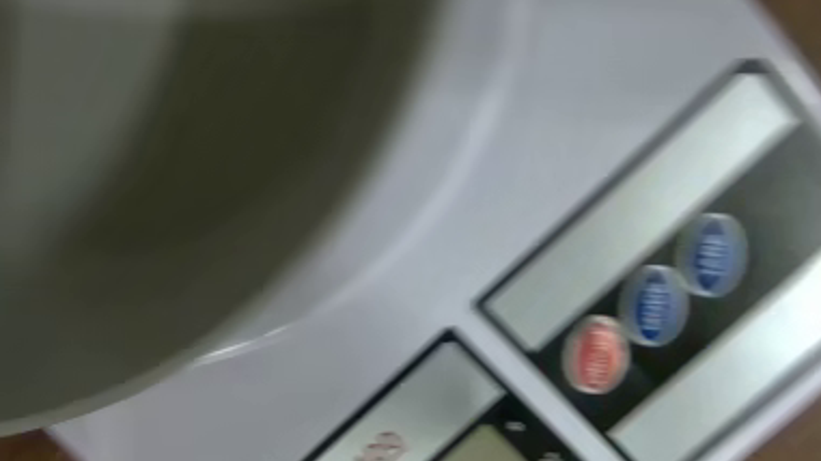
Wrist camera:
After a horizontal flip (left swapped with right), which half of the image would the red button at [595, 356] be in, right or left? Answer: left
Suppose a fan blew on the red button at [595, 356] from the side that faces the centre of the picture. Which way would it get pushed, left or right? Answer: right
